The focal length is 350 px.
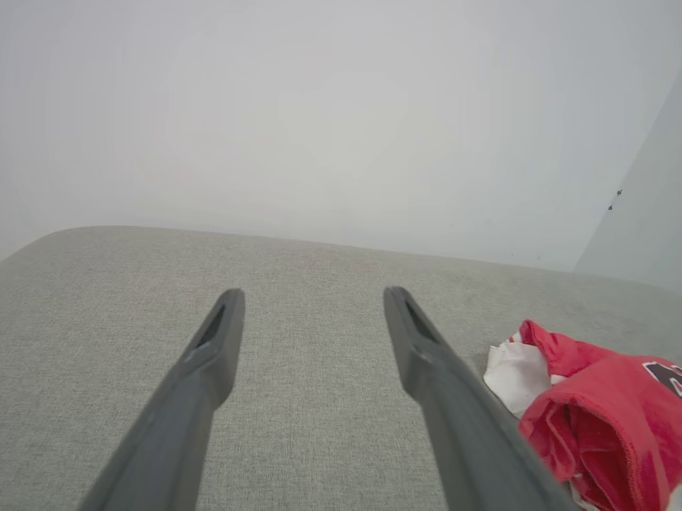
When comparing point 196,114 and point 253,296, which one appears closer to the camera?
point 253,296

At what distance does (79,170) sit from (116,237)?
0.21 metres

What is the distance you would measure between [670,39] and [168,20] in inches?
34.40

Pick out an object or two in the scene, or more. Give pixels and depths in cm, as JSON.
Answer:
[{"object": "garment", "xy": [616, 411], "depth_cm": 21.3}]

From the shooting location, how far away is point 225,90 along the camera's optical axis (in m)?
0.54

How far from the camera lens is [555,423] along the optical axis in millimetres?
236

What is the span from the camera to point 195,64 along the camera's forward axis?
0.51 m

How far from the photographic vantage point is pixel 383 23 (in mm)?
534

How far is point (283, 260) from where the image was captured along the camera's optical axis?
17.68 inches

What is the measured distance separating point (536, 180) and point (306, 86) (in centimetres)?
49.3

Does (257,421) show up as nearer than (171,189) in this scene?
Yes

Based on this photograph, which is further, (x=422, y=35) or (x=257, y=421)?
(x=422, y=35)

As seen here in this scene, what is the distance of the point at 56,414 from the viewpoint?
219 mm

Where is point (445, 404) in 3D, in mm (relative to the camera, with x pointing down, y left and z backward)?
(30, -21, -71)

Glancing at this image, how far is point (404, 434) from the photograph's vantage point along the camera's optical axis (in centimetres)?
25.7

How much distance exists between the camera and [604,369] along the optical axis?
0.838 ft

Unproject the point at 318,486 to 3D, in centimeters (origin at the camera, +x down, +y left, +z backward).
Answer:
(14.4, 1.4, -21.7)

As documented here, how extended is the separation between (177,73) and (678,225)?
1.12m
